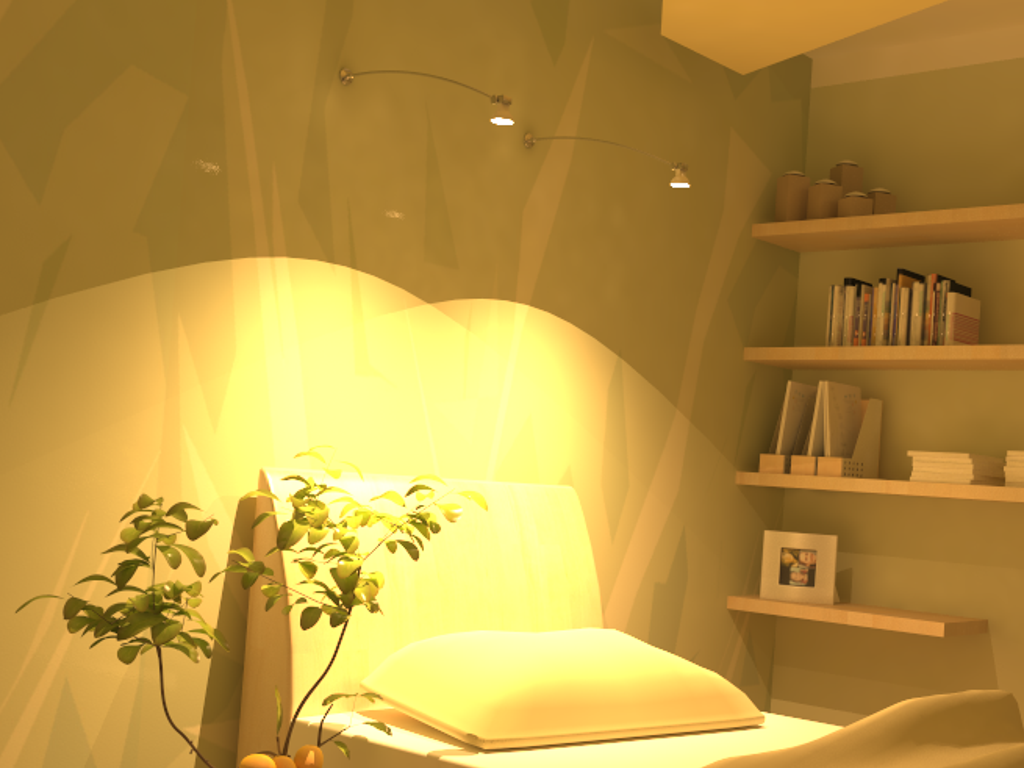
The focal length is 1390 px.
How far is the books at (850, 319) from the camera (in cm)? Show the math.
Endpoints: (852, 285), (848, 345)
True span ~ 18.9 cm
Span in the image = sqrt((852 - 848)**2 + (345 - 285)**2) = 60 px
Depth = focal length * true span / span in the image = 1390 * 18.9 / 60 = 437.8 cm
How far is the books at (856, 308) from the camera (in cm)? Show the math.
Endpoints: (860, 280), (855, 345)
True span ~ 20.8 cm
Span in the image = sqrt((860 - 855)**2 + (345 - 280)**2) = 65 px
Depth = focal length * true span / span in the image = 1390 * 20.8 / 65 = 444.8 cm
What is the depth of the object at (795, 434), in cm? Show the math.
Endpoints: (808, 391), (772, 473)
True span ~ 29.3 cm
Span in the image = sqrt((808 - 772)**2 + (473 - 391)**2) = 90 px
Depth = focal length * true span / span in the image = 1390 * 29.3 / 90 = 452.5 cm
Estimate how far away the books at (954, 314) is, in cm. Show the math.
Endpoints: (947, 277), (947, 344)
True span ~ 20.1 cm
Span in the image = 344 - 277 = 67 px
Depth = focal length * true span / span in the image = 1390 * 20.1 / 67 = 417.0 cm
